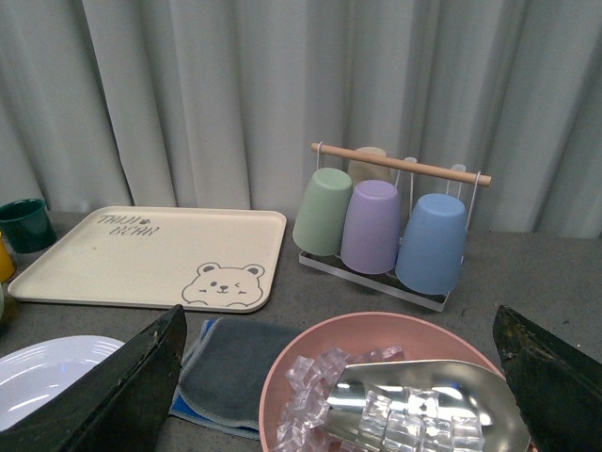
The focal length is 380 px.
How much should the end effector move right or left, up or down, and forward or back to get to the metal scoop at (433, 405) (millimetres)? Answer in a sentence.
You'd move 93 millimetres right, 189 millimetres down and 104 millimetres forward.
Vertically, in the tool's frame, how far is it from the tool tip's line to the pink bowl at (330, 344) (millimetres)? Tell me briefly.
Should be 204 millimetres down.
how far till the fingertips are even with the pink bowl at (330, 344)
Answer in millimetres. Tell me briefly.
Approx. 180 millimetres.
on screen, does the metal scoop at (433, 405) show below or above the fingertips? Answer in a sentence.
In the picture, the metal scoop at (433, 405) is below the fingertips.
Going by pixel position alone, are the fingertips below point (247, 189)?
Yes.
